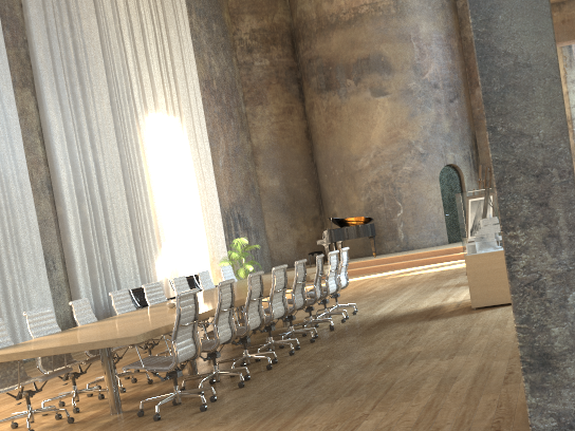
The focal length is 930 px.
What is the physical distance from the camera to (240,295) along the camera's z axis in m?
10.7

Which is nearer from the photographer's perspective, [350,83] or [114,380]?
[114,380]

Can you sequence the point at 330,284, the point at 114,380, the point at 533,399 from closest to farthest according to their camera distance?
the point at 533,399
the point at 114,380
the point at 330,284

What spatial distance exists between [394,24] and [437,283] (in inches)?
452

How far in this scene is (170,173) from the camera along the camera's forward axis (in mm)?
21262

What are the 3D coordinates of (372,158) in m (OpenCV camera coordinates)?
(2.45, -1.62, 26.78)

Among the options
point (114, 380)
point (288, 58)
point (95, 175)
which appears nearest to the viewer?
point (114, 380)

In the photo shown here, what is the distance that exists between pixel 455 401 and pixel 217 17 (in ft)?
71.5

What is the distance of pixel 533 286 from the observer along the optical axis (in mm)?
5133

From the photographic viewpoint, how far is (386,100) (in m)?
26.6

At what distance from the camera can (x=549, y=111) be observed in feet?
16.7

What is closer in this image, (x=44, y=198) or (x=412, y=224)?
(x=44, y=198)

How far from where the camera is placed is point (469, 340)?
929 centimetres

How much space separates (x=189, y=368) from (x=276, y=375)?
147cm

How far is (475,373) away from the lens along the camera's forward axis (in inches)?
293

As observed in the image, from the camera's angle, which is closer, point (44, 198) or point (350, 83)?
point (44, 198)

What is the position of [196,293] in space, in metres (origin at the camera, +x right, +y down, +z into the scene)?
(-0.79, 0.68, 8.15)

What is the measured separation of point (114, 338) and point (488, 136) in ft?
12.2

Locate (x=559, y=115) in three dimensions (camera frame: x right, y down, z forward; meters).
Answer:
(1.50, -0.55, 5.07)

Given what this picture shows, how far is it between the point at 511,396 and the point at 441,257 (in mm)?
17645

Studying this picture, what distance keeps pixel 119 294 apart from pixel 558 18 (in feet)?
22.2

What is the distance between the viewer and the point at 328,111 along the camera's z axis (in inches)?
1086

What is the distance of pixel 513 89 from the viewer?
5143 mm
